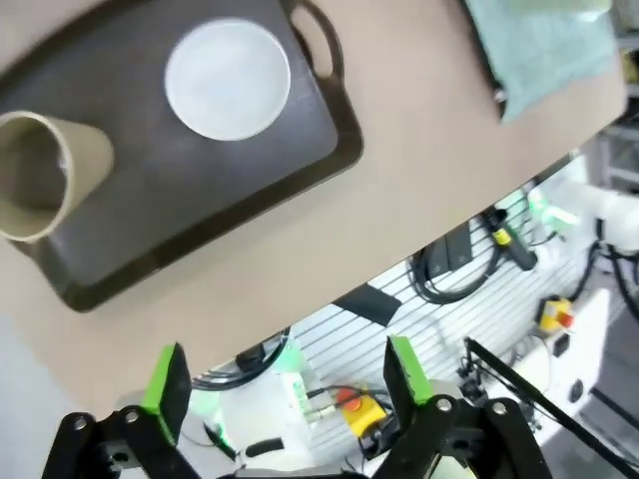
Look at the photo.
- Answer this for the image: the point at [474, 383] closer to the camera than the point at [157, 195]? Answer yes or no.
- no
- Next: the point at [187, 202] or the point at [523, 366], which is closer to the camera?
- the point at [187, 202]
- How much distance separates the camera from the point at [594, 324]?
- approximately 87.5 centimeters
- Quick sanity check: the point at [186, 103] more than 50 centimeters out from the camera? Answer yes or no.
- no
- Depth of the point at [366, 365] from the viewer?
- approximately 71.2 centimeters
